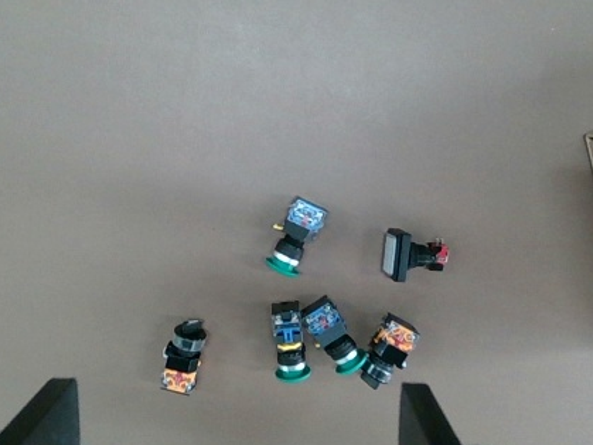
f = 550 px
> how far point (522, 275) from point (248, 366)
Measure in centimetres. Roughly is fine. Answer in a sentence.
Point (522, 275) and point (248, 366) sit about 31 cm from each other.
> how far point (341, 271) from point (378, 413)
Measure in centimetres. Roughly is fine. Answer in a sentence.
Point (341, 271) and point (378, 413) sit about 17 cm from each other.
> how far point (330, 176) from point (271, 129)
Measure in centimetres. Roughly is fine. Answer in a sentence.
Point (330, 176) and point (271, 129) sit about 8 cm from each other.
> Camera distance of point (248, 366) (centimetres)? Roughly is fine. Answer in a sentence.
Measured from the camera, point (248, 366) is 60 cm away.
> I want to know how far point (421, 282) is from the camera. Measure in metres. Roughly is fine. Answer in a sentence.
The z-distance from the camera to point (421, 282) is 0.59 m.
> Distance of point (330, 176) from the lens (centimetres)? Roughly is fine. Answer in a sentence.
Point (330, 176) has a depth from the camera of 57 cm.
